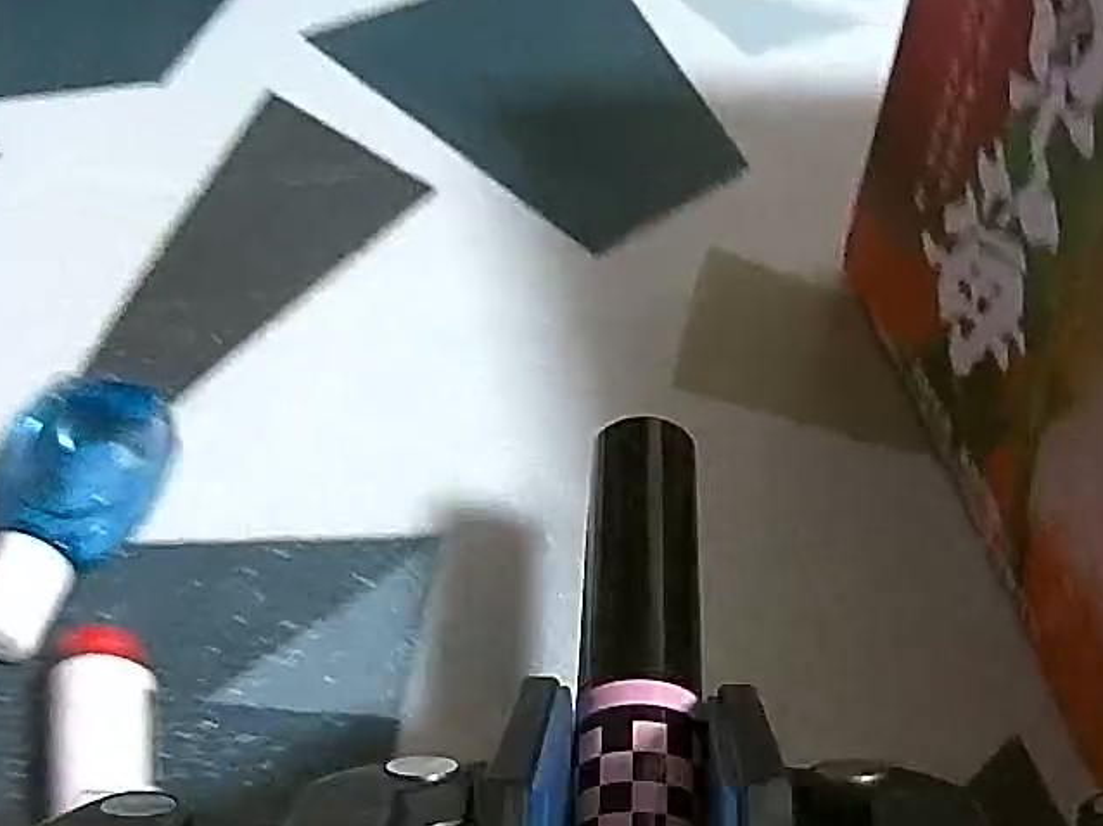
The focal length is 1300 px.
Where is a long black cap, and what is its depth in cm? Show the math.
Pixel: (649, 514)
Edge pixels: (586, 555), (697, 555)
Apparent span = 697 − 586 = 111 px
Physical span ≈ 1.3 cm
Depth = focal length × physical span ÷ apparent span = 1300 × 1.3 ÷ 111 = 15.2 cm
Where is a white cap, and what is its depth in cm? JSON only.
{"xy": [25, 583], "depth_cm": 19.2}
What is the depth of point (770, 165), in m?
0.326
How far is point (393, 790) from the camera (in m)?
0.099
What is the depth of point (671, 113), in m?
0.339
